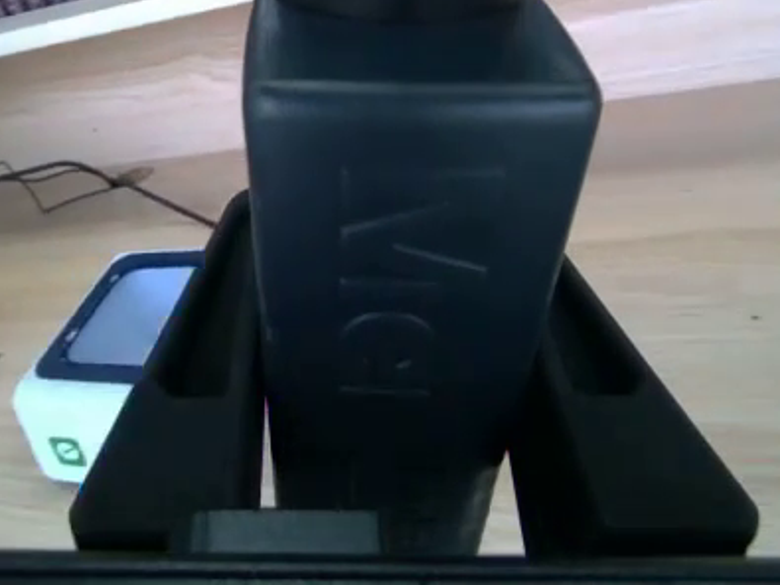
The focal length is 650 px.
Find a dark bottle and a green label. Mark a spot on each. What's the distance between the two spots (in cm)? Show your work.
Dark bottle: at (421, 89), depth ≈ 6.0 cm
Green label: at (66, 447), depth ≈ 30.3 cm
Gap across the image ≈ 17.3 cm
Depth gap = 30.3 - 6.0 = 24.3 cm
Distance = √(gap across the image² + depth gap²) = √(17.3² + 24.3²) = 29.8 cm
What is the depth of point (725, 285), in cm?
33.4
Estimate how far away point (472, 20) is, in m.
0.069
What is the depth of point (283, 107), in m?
0.061
